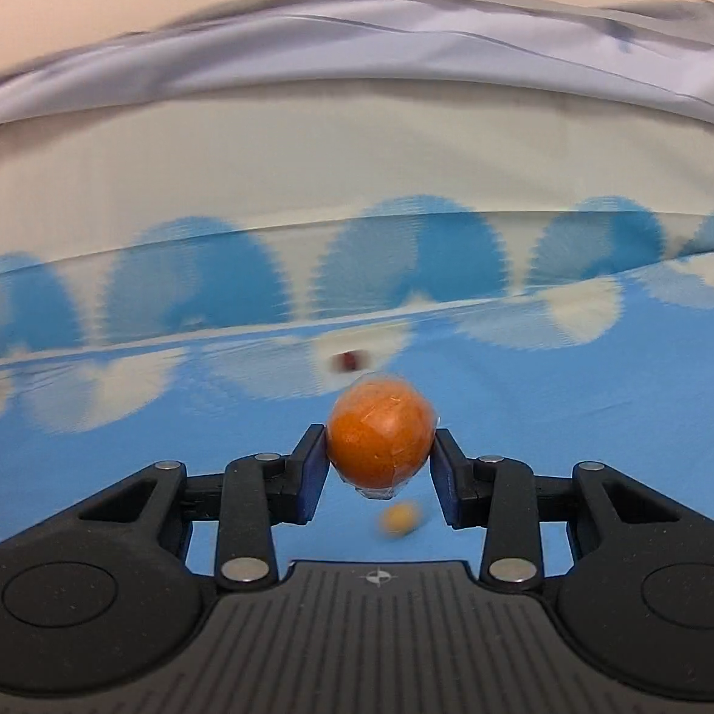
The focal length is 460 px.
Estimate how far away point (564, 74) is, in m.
0.540
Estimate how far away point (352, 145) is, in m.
0.550
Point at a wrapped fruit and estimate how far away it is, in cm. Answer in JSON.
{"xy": [399, 518], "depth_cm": 31.5}
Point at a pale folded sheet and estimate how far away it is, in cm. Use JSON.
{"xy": [384, 57], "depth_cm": 50.6}
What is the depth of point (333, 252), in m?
0.584
